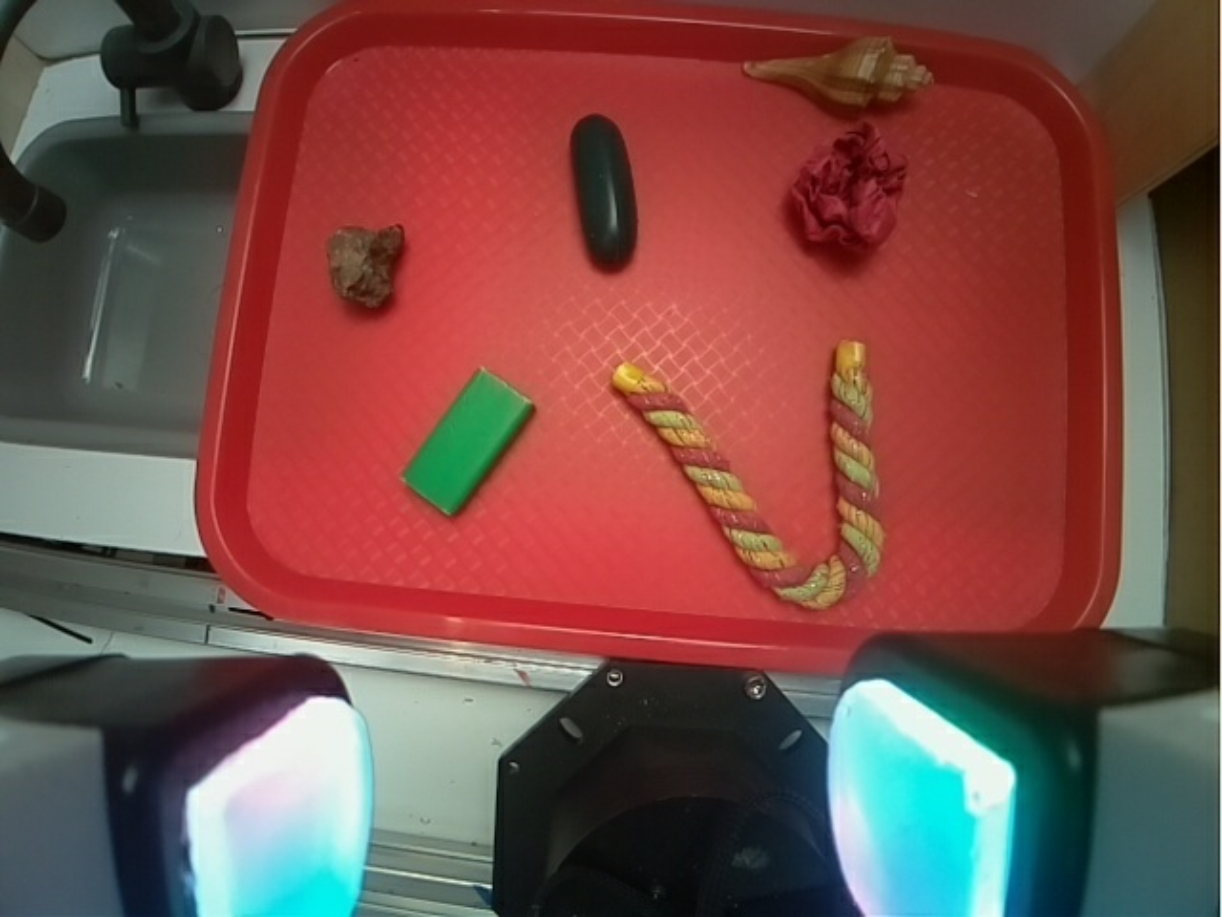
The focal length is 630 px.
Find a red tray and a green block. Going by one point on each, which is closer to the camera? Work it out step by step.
Red tray: at (422, 115), depth ≈ 30.9 cm
Green block: at (489, 411), depth ≈ 27.6 cm
Depths: 27.6 < 30.9
Closer to the camera: green block
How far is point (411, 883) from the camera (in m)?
0.278
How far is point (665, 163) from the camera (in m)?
0.301
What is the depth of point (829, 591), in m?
0.270
